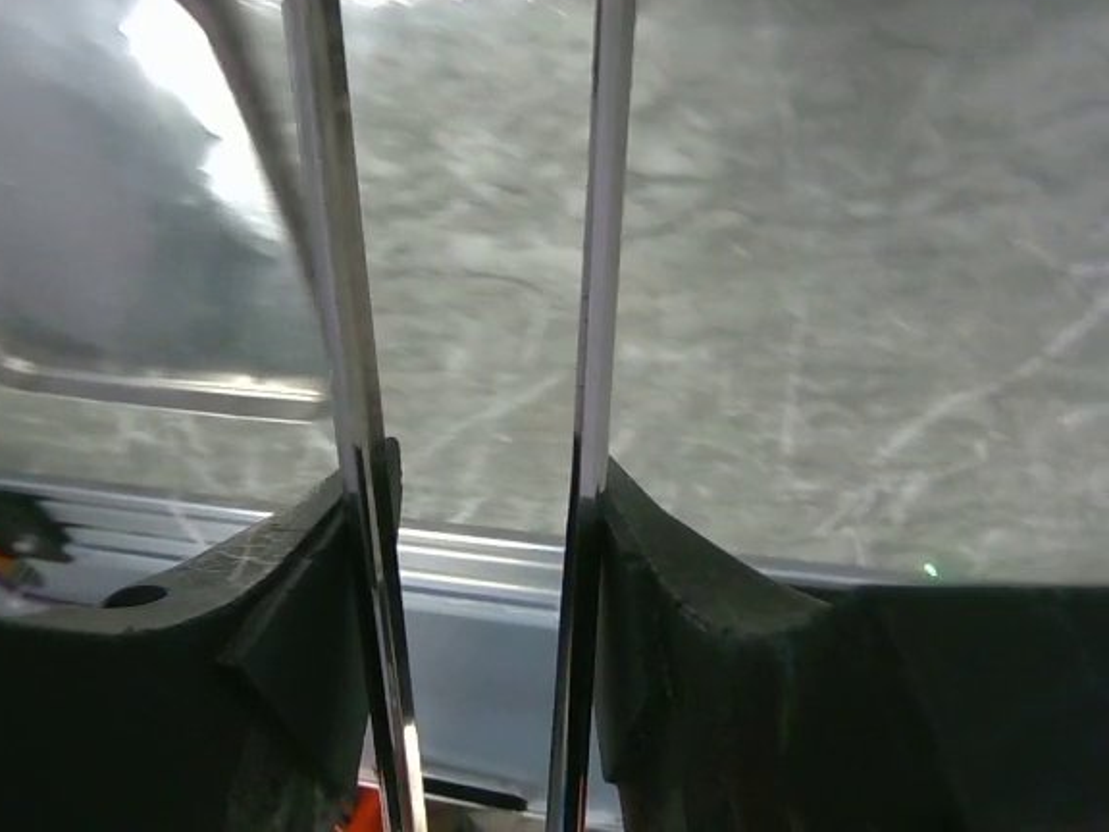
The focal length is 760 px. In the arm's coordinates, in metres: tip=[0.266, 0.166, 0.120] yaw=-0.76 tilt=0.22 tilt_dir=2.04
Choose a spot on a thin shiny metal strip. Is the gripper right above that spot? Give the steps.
Thin shiny metal strip: pixel (395, 754)
Going straight down, the gripper lands at: (484, 459)
Offset right in the image ≈ 0.000 m
Offset up in the image ≈ -0.006 m
Image right, in the arm's axes = (cos(yaw), sin(yaw)) = (cos(-0.76), sin(-0.76)) = (0.725, -0.689)
Image up, in the arm's axes = (-sin(yaw), cos(yaw)) = (0.689, 0.725)
Move = offset right * image right + offset up * image up = 0.000 * (0.725, -0.689) + (-0.006) * (0.689, 0.725) = (-0.004, -0.004) m
Target = tip + move = (0.266, 0.166) + (-0.004, -0.004) = (0.262, 0.162) m
Length of the move = sqrt((-0.004)^2 + (-0.004)^2) = 0.006 m
Lined up (within 0.02 m)? 0.006 < 0.02, so yes
